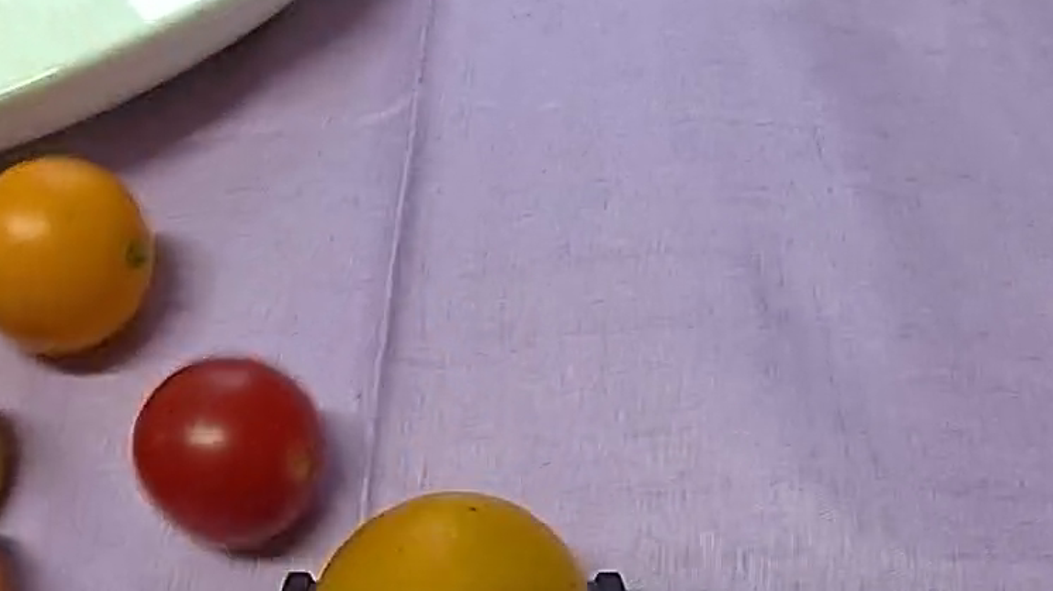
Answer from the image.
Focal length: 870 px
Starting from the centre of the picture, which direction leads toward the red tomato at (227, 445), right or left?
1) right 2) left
2
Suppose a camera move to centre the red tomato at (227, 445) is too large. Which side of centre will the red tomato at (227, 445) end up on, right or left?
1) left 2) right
2
